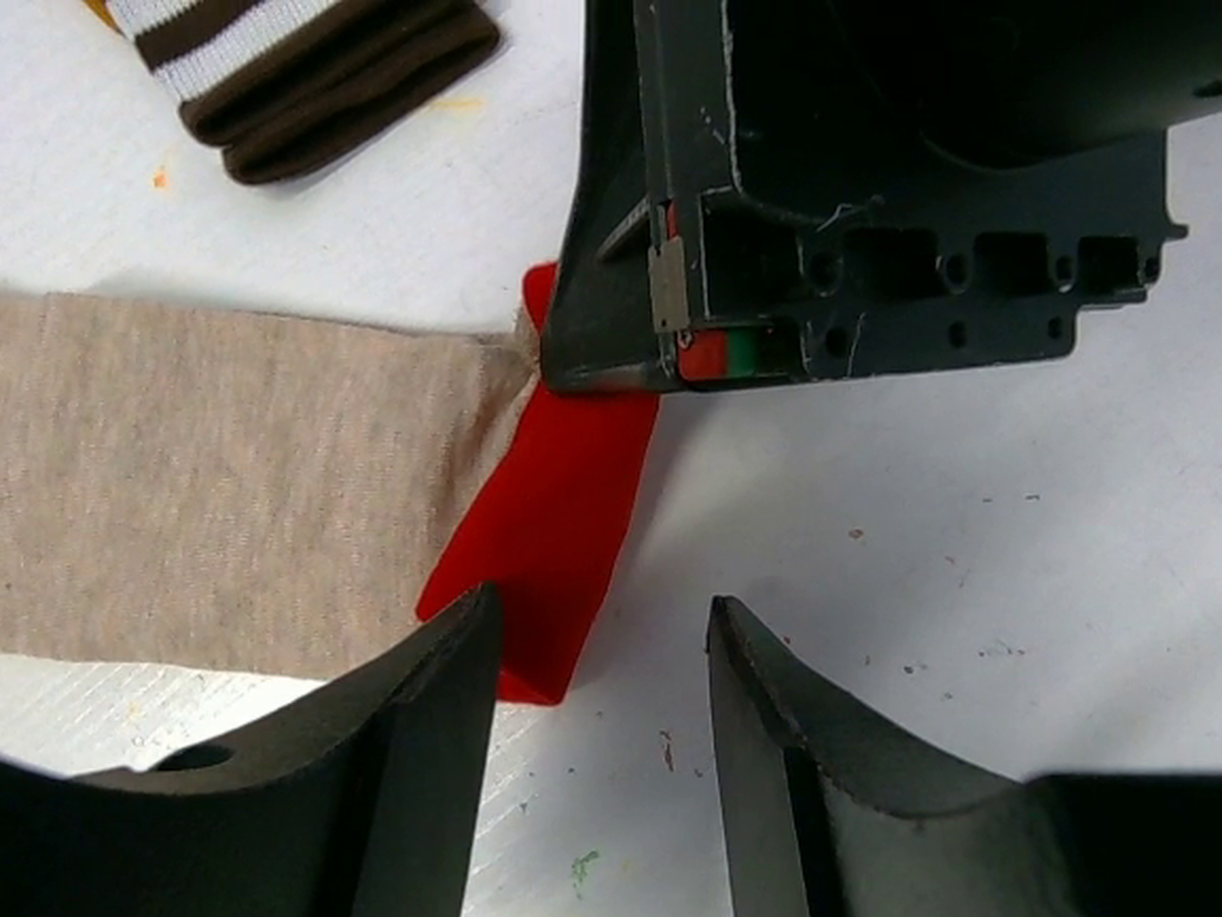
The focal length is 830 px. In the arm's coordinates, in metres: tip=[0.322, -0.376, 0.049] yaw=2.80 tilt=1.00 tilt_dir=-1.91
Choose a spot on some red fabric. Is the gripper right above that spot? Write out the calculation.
Red fabric: pixel (543, 530)
Spot straight below the gripper: (611, 612)
Offset right in the picture ≈ -0.013 m
Offset up in the picture ≈ 0.016 m
Picture right, in the arm's axes = (cos(yaw), sin(yaw)) = (cos(2.80), sin(2.80)) = (-0.942, 0.335)
Picture up, in the arm's axes = (-sin(yaw), cos(yaw)) = (-0.335, -0.942)
Move = offset right · picture right + offset up · picture up = -0.013 · (-0.942, 0.335) + 0.016 · (-0.335, -0.942) = (0.007, -0.019) m
Target = tip + move = (0.322, -0.376) + (0.007, -0.019) = (0.329, -0.395) m
Length of the move = √(0.007² + (-0.019)²) = 0.02025 m
Lined up (within 0.02 m)? 0.02025 ≥ 0.02, so no
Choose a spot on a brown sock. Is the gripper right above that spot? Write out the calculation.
Brown sock: pixel (284, 83)
Spot straight below the gripper: (611, 612)
Offset right in the picture ≈ -0.074 m
Offset up in the picture ≈ 0.115 m
Picture right, in the arm's axes = (cos(yaw), sin(yaw)) = (cos(2.80), sin(2.80)) = (-0.942, 0.335)
Picture up, in the arm's axes = (-sin(yaw), cos(yaw)) = (-0.335, -0.942)
Move = offset right · picture right + offset up · picture up = -0.074 · (-0.942, 0.335) + 0.115 · (-0.335, -0.942) = (0.031, -0.133) m
Target = tip + move = (0.322, -0.376) + (0.031, -0.133) = (0.353, -0.509) m
Length of the move = √(0.031² + (-0.133)²) = 0.137 m
Lined up (within 0.02 m)? 0.137 ≥ 0.02, so no
